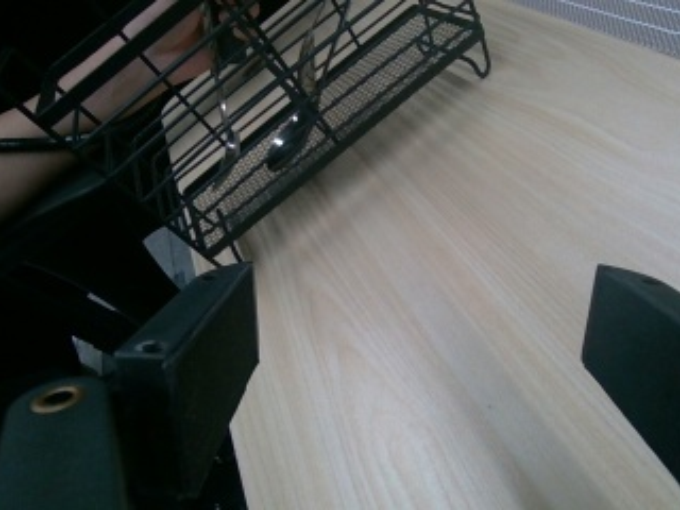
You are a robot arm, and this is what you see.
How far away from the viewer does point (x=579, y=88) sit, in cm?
22.9 cm
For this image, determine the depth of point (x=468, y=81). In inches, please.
11.0 in
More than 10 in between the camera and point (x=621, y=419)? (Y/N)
N
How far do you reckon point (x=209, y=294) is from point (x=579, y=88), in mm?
226 mm
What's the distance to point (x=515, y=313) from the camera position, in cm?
18.1 cm
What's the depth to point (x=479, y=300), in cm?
19.3 cm
